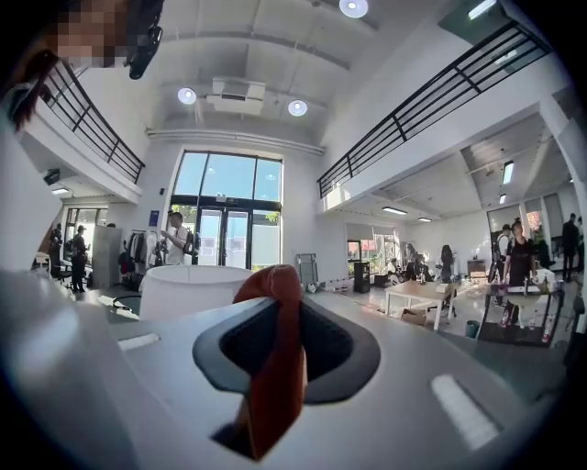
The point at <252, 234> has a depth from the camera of 3.964m.
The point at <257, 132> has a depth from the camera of 3.920m.
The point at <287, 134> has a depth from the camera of 4.267m.
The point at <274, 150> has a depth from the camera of 4.292m.
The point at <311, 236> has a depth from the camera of 4.191m.
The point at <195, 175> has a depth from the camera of 3.669m.
